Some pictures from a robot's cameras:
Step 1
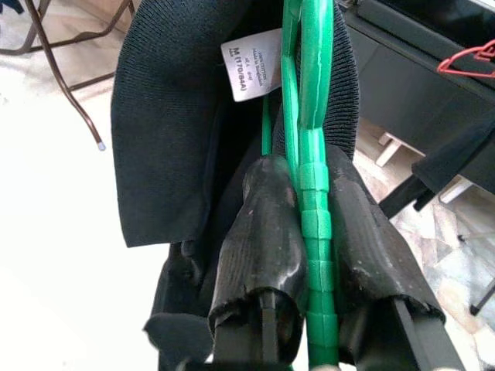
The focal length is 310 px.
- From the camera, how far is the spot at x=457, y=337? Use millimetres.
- 1026mm.
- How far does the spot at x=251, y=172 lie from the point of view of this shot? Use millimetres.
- 76mm.
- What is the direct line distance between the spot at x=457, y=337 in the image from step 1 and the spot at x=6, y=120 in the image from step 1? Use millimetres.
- 1627mm.
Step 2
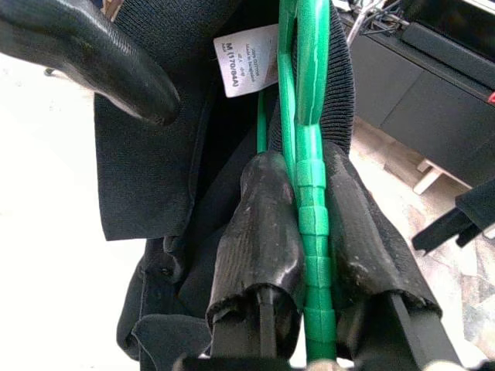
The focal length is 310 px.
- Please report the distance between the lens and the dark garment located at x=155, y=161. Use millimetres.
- 156mm.
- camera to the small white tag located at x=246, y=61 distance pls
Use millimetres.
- 124mm.
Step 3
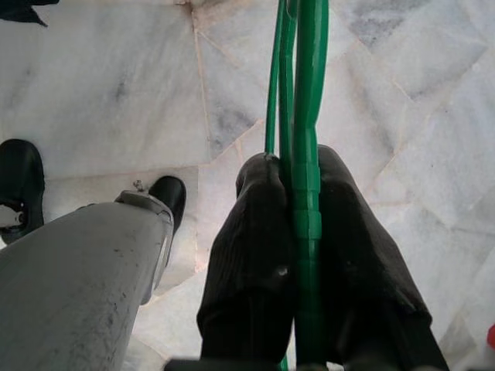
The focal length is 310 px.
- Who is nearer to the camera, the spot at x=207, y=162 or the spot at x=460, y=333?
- The spot at x=207, y=162.
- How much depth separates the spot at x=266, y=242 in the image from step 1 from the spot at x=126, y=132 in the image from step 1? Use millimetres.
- 79mm.
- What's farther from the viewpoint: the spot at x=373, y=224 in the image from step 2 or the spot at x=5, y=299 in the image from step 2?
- The spot at x=5, y=299 in the image from step 2.
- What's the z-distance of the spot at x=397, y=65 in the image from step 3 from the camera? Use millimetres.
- 704mm.
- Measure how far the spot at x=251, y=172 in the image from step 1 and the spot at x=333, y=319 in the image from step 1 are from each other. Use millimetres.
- 37mm.
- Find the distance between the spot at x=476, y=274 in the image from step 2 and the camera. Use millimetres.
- 1181mm.
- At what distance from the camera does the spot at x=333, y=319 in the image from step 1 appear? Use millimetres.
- 60mm.
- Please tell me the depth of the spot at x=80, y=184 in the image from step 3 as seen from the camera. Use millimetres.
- 590mm.
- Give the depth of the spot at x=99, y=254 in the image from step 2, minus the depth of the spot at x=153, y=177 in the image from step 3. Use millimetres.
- 216mm.
